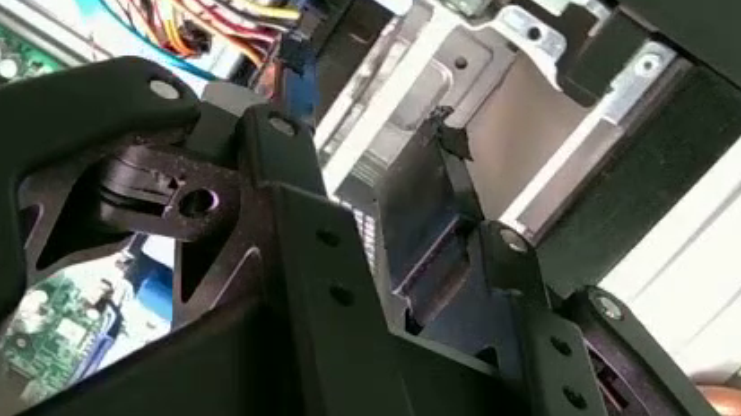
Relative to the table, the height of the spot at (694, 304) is 0.0 cm.
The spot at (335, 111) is 15.1 cm above the table.
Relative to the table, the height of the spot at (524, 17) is 15.8 cm.
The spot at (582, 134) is 16.6 cm above the table.
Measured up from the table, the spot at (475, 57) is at 0.0 cm.
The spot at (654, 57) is 16.8 cm above the table.
